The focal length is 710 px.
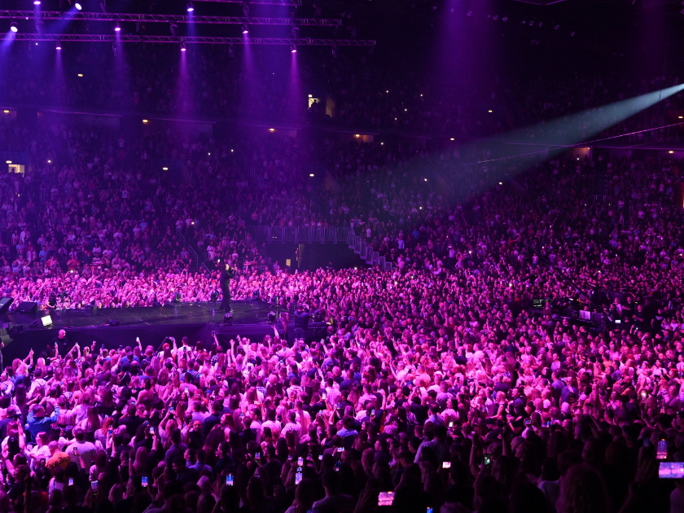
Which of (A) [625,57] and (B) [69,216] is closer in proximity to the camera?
(B) [69,216]

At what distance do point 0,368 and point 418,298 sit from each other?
29.1ft

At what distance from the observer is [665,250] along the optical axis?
78.9 ft

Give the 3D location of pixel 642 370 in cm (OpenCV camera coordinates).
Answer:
(422, 161, 1021)

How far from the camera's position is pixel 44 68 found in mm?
25717

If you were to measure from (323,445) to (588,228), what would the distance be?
22.1 m

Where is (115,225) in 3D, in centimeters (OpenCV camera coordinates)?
(-705, -95, 2170)

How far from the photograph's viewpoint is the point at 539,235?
24.9 metres

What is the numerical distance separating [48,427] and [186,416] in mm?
1481

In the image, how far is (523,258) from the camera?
77.4 feet

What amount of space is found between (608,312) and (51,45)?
2145cm

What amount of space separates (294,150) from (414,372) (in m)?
19.5

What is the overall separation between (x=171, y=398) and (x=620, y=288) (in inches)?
520

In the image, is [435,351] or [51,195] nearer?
[435,351]

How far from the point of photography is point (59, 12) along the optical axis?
19.2 m

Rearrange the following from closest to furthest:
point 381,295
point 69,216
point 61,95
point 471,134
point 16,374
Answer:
point 16,374, point 381,295, point 69,216, point 61,95, point 471,134

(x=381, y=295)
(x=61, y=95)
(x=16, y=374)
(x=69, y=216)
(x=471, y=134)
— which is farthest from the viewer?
(x=471, y=134)

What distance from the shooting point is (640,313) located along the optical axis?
16524 millimetres

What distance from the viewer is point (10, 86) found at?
80.2 ft

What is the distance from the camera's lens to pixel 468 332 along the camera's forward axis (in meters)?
12.9

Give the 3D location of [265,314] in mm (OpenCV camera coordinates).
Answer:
(-1802, 1376, 16678)

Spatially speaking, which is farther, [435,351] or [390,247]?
[390,247]

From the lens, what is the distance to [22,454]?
6334 mm
